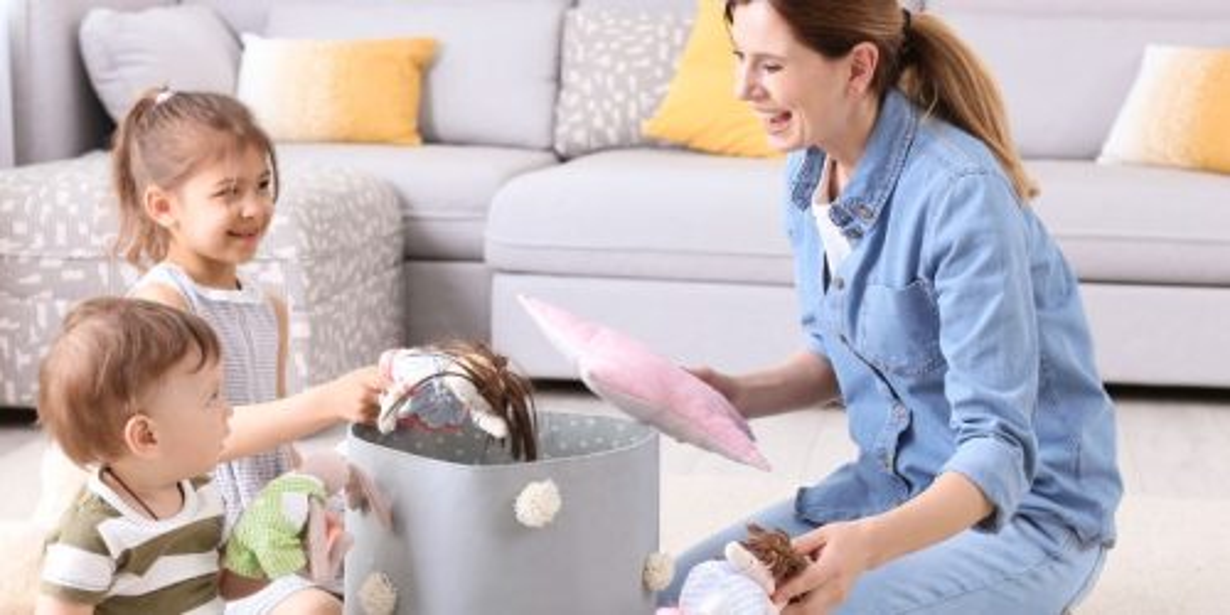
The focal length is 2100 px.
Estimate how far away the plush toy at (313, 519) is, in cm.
184.2
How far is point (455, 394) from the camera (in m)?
1.83
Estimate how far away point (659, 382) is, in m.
1.93
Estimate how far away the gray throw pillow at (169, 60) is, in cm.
462.5
